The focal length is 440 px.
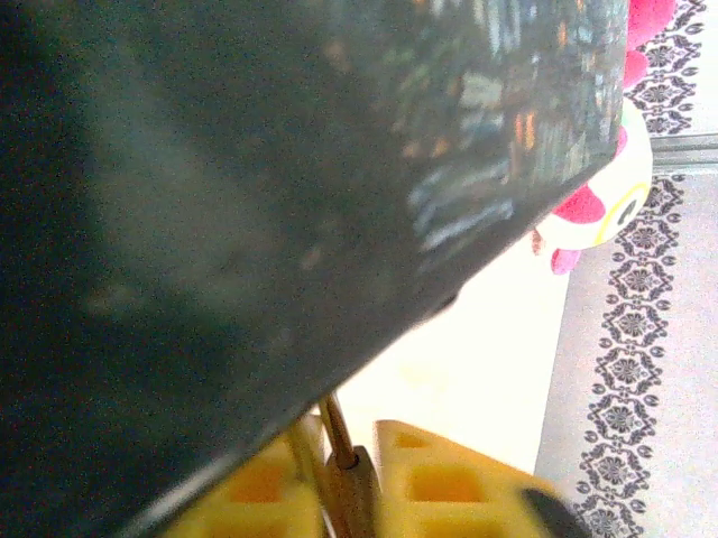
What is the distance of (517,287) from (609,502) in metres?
0.332

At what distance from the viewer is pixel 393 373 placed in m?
0.209

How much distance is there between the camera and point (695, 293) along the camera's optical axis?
1.749 ft

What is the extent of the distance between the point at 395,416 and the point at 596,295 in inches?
19.08

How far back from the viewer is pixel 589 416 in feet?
1.784

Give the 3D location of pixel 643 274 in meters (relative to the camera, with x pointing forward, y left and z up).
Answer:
(0.570, -0.380, -0.002)

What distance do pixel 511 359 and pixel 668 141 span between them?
43.7cm

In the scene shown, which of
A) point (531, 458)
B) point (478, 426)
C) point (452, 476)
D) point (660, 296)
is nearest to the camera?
point (452, 476)

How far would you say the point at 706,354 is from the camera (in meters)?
0.506

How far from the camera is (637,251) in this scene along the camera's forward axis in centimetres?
58.2

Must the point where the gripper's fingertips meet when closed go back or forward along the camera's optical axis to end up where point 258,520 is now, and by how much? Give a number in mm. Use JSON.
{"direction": "back", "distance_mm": 35}

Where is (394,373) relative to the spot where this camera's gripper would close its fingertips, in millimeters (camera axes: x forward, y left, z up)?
(116, -20, -14)

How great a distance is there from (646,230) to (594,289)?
4.13 inches

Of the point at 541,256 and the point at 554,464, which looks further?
the point at 554,464

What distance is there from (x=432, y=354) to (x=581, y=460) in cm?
41.5

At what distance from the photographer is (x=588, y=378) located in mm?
559

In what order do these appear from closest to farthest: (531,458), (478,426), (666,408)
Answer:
(478,426) → (531,458) → (666,408)

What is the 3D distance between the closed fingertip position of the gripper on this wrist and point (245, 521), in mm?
38

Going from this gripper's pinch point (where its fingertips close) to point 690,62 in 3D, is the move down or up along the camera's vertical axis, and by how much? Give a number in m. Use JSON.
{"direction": "up", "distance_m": 0.261}

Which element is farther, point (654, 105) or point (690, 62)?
point (654, 105)

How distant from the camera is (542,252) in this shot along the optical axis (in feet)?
1.371

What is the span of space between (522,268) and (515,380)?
0.100 m

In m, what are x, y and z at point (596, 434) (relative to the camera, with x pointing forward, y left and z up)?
(0.534, -0.299, -0.197)

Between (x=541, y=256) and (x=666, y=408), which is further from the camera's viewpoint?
(x=666, y=408)

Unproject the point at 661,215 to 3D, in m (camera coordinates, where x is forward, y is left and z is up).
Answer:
(0.582, -0.413, 0.076)

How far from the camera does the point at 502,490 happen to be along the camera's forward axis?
0.061m

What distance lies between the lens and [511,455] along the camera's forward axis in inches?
15.85
